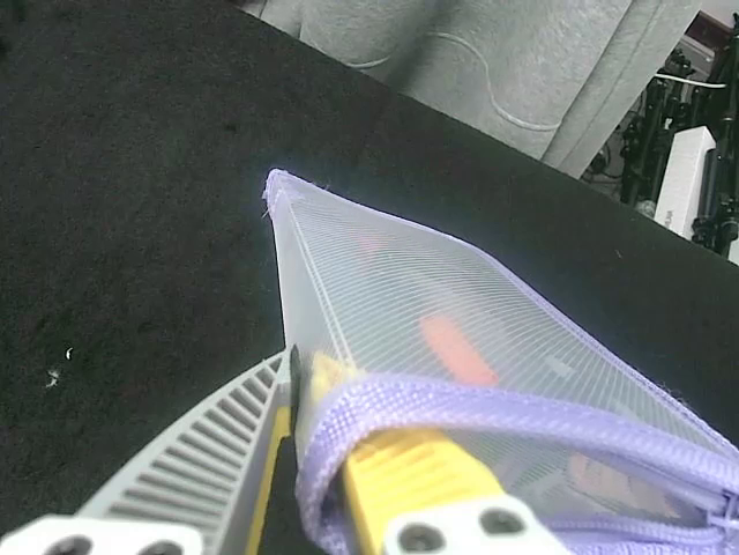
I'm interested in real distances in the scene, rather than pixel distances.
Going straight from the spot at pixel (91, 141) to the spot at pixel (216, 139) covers 3 in.
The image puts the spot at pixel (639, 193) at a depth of 45 in.
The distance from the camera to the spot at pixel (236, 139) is 13 in.
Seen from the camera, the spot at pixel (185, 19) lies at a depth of 14 in.
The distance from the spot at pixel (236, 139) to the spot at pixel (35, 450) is 8 in.
